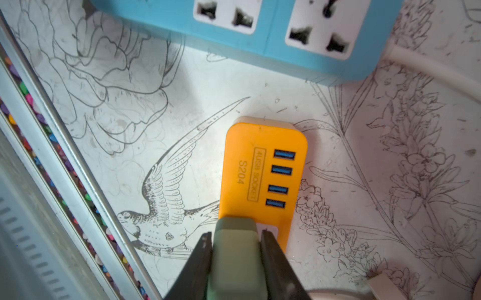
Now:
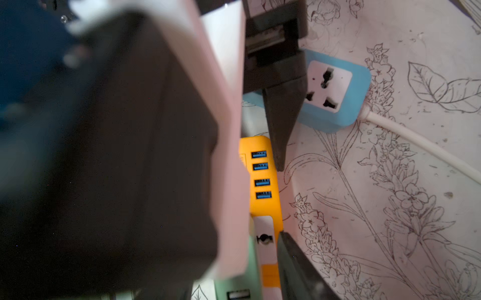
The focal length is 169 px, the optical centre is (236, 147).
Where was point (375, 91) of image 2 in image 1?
[405, 14]
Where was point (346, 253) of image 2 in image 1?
[343, 224]
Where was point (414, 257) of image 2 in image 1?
[414, 219]
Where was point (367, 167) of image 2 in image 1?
[378, 130]
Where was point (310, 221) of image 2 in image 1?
[306, 198]
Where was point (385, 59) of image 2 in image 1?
out of view
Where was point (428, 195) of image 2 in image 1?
[446, 156]
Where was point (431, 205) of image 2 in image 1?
[447, 166]
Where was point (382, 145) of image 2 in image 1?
[402, 99]
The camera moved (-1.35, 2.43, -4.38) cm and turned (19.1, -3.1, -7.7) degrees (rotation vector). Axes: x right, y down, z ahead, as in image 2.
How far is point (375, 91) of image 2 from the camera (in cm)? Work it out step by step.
Same point in image 1: (405, 14)
Lens distortion: small, but non-square pixels can throw off triangulation
Depth ≈ 15.8 cm
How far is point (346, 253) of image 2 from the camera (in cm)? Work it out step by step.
Same point in image 1: (343, 224)
Lens distortion: small, but non-square pixels can throw off triangulation
Depth ≈ 15.0 cm
